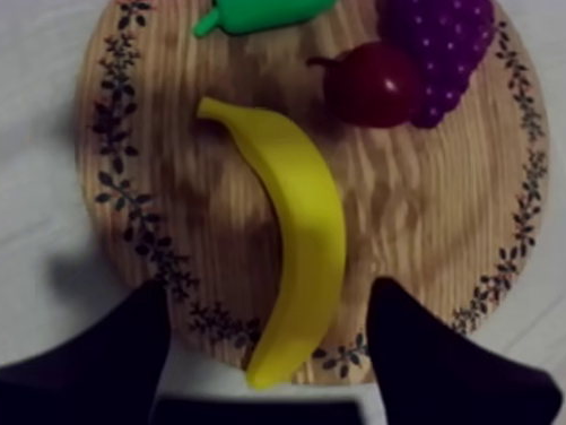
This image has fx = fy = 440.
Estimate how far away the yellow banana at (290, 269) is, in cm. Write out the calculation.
Actual span: about 12.5 cm
Edges: (261, 109), (307, 360)
Span in the image = sqrt((307 - 261)^2 + (360 - 109)^2) = 255 px
Depth = focal length * actual span / span in the image = 440 * 12.5 / 255 = 21.6 cm
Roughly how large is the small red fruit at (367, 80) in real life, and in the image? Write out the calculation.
Actual span: about 4.4 cm
Edges: (357, 46), (381, 127)
Span in the image = sqrt((381 - 357)^2 + (127 - 46)^2) = 84 px
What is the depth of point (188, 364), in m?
0.22
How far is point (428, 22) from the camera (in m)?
0.21
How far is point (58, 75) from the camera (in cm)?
20.6
